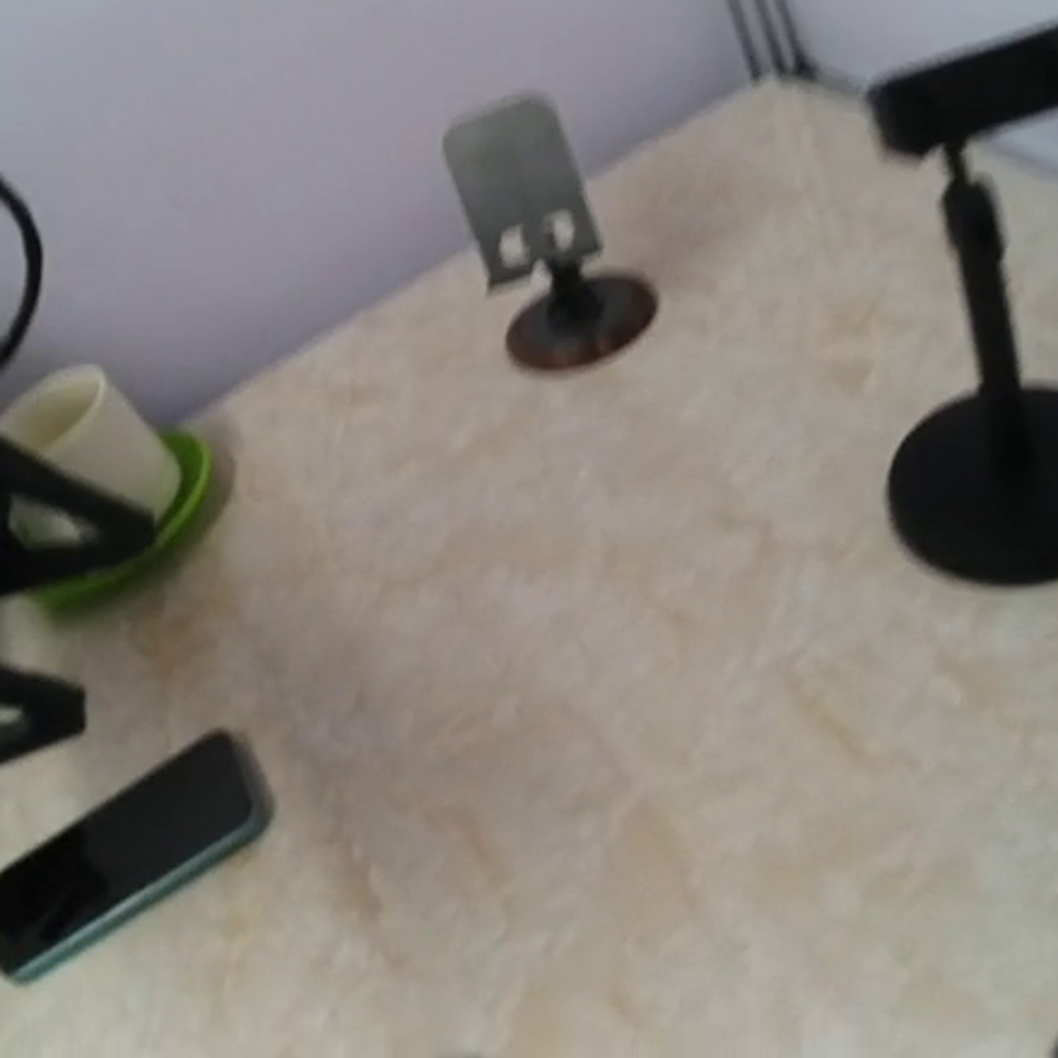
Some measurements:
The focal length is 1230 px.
* **the thin back plate at [509, 153] grasp width:** 6.7 centimeters.
* **the stand at [1018, 485] distance to camera:** 48.5 centimeters.
* **the thin back plate at [509, 153]/the phone at [203, 803] closer to camera:** The phone.
* **estimated depth of the green saucer at [189, 449]:** 78.0 centimeters.
